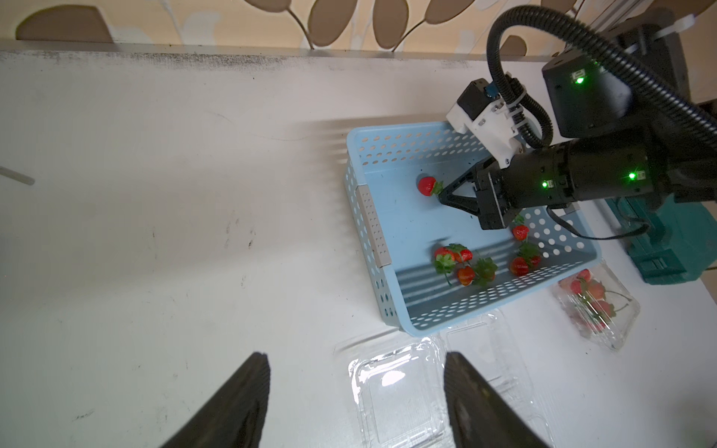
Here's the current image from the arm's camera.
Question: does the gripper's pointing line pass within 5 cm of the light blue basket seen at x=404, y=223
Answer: Nope.

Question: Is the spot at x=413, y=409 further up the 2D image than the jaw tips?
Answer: Nope.

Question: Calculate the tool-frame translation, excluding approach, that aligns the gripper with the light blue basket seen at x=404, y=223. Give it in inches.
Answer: Right: 2.6 in, down: 2.8 in.

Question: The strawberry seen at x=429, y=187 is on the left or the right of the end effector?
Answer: Right.

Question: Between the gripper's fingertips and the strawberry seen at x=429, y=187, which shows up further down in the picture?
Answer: The gripper's fingertips.

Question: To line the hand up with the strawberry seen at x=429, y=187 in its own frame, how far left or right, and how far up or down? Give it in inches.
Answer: Right: 4.1 in, down: 1.4 in.

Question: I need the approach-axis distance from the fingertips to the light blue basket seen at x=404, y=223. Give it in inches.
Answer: Approximately 9.7 in.

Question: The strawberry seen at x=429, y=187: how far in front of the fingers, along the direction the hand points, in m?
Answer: Approximately 0.285 m.

